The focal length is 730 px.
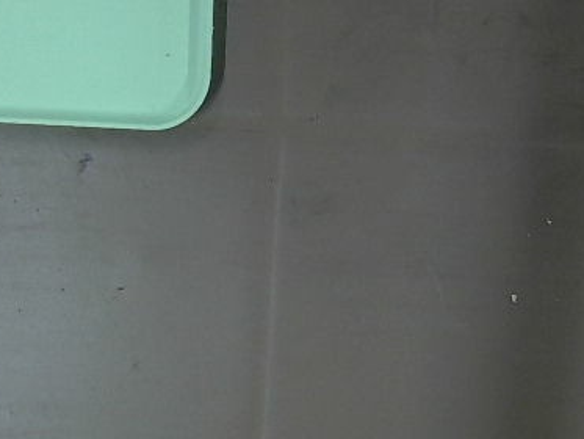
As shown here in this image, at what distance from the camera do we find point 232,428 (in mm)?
472

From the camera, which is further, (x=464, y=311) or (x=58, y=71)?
(x=464, y=311)

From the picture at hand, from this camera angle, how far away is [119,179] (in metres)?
0.449

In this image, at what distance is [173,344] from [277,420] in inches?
3.40

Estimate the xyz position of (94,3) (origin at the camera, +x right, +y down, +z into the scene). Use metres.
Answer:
(-0.117, -0.127, 0.433)

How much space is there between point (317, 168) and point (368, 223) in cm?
4.8

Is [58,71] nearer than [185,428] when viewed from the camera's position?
Yes

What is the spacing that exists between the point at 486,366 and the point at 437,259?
79mm

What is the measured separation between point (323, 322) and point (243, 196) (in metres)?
0.096

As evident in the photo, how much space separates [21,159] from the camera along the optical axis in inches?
17.45

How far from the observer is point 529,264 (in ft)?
1.541

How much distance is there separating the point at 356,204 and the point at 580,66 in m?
0.158

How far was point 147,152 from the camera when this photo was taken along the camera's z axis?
44.8 centimetres

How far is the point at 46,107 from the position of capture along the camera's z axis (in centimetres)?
43.9

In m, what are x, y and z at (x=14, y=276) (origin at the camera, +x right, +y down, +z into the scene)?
(-0.176, 0.036, 0.452)

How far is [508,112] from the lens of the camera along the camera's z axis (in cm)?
45.7

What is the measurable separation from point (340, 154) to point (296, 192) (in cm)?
3.5

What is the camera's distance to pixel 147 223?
45.3 centimetres

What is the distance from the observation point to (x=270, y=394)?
47.1cm

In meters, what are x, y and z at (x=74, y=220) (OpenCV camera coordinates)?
(-0.136, 0.000, 0.450)

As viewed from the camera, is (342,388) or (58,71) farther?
(342,388)
